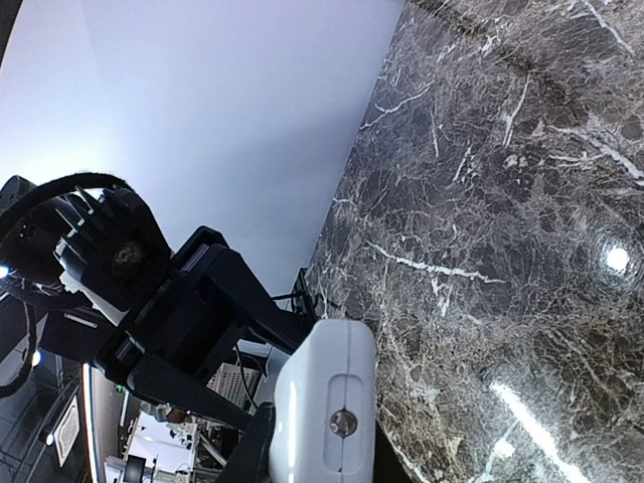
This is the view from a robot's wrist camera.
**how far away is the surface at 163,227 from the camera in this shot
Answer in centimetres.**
75.0 cm

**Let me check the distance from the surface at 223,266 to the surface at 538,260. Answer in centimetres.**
19.5 cm

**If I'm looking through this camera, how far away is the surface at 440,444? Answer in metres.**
0.223 m

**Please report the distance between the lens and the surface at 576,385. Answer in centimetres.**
13.8 cm

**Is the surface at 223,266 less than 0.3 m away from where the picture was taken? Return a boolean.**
True

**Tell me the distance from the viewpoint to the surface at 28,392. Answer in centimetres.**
330.1 cm

